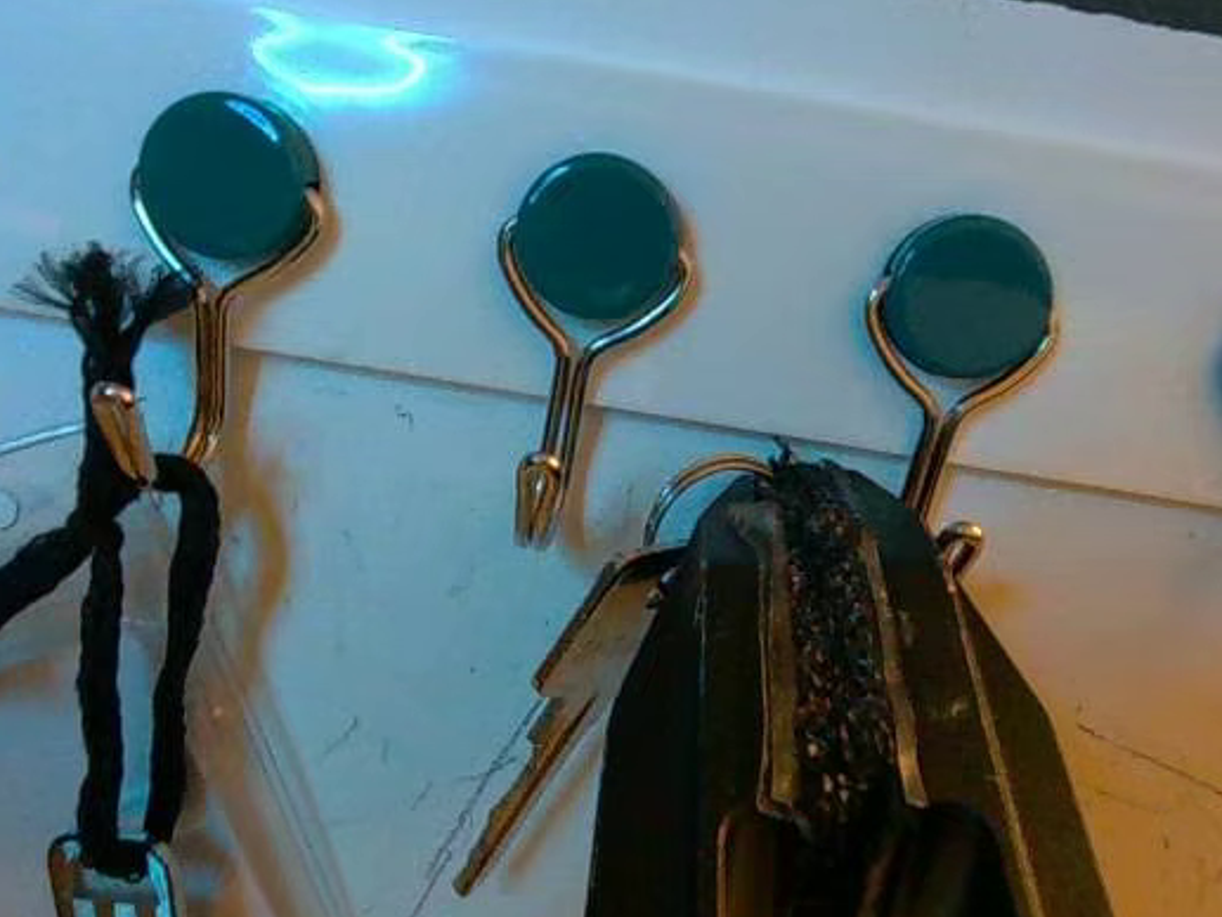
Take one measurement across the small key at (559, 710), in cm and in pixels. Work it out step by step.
Actual size ≈ 4.9 cm
Opposite edges: (456, 891), (652, 549)
Apparent size = √((652 − 456)² + (891 − 549)²) = 394 px
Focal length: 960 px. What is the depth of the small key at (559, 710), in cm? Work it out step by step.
Distance = focal length × actual size ÷ apparent size = 960 × 4.9 ÷ 394 = 11.9 cm
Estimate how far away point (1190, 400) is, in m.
0.11
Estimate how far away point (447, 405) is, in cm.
11.0
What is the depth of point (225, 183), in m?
0.10
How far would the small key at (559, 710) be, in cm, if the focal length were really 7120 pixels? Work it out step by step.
Distance = focal length × actual size ÷ apparent size = 7120 × 4.9 ÷ 394 = 88.5 cm
